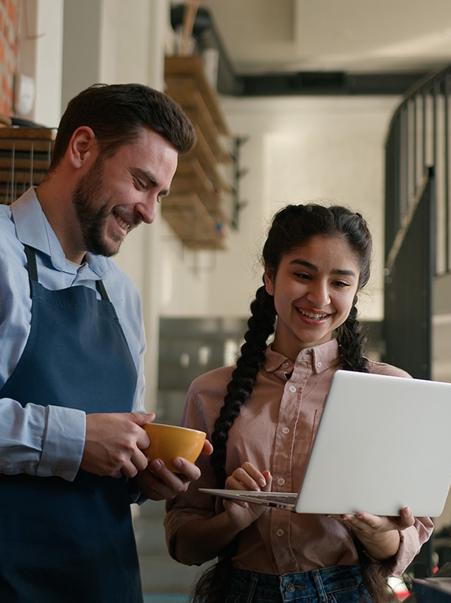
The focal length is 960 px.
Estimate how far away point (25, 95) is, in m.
3.105
